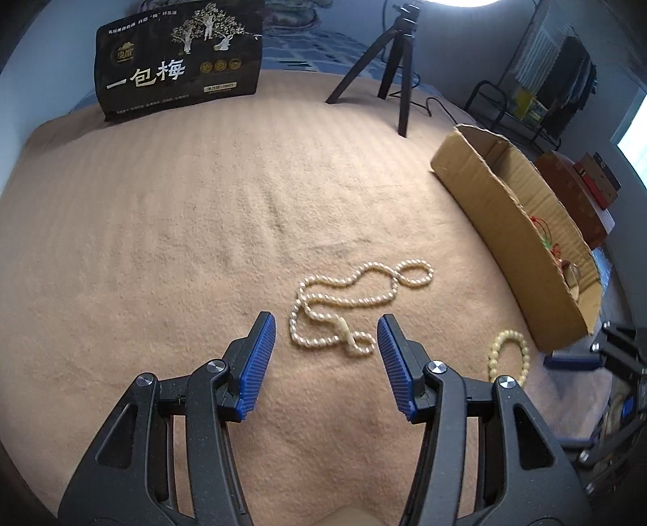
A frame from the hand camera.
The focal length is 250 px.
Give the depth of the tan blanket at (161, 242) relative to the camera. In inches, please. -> 5.9 inches
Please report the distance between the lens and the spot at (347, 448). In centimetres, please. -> 10.8 centimetres
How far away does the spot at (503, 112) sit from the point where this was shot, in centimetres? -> 117.6 centimetres
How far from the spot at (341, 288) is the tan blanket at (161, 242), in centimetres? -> 13.1 centimetres
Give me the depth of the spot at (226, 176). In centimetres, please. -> 19.4 centimetres
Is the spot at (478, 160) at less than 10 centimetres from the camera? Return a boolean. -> false
